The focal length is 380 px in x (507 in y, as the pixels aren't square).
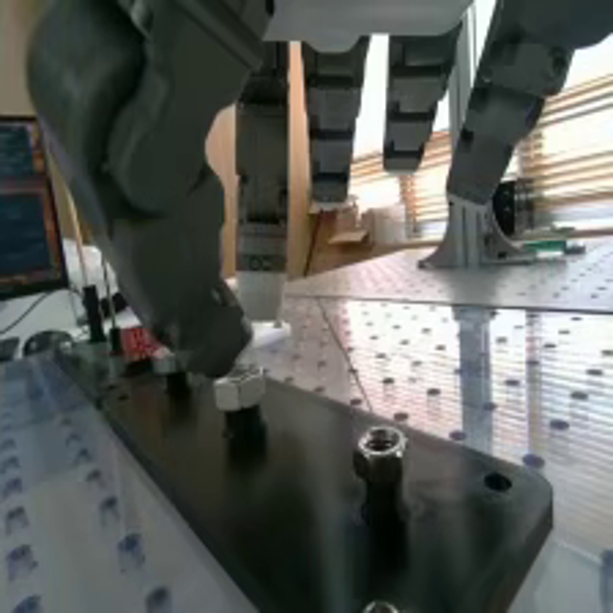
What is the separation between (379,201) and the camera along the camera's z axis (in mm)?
3343

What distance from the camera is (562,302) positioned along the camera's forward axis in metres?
0.27

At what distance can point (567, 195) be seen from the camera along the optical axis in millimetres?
2161

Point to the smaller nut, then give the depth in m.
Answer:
(381, 444), 0.096 m

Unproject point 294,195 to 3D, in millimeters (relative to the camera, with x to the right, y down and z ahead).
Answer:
(-151, -780, 3530)

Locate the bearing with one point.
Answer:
[168, 362]

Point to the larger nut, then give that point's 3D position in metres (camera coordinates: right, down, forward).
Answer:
(239,389), at (-0.026, 0.023, 0.136)

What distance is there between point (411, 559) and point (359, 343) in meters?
0.17

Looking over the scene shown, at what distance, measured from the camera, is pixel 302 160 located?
3.58 metres

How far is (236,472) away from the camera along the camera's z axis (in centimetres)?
12.1

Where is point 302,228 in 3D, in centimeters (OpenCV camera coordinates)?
(-7.5, -55.5, 358.5)

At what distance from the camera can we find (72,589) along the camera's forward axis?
9.7 cm

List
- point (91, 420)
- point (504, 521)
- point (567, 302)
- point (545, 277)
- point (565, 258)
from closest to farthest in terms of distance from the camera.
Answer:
point (504, 521) → point (91, 420) → point (567, 302) → point (545, 277) → point (565, 258)

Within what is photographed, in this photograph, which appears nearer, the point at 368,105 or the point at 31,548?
the point at 31,548

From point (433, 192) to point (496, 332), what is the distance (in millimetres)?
2878

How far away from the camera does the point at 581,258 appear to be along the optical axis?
410 millimetres

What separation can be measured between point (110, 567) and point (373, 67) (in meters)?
3.69

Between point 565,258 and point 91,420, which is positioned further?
point 565,258

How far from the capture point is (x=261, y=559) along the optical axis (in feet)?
0.29

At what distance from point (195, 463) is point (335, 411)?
0.177 feet
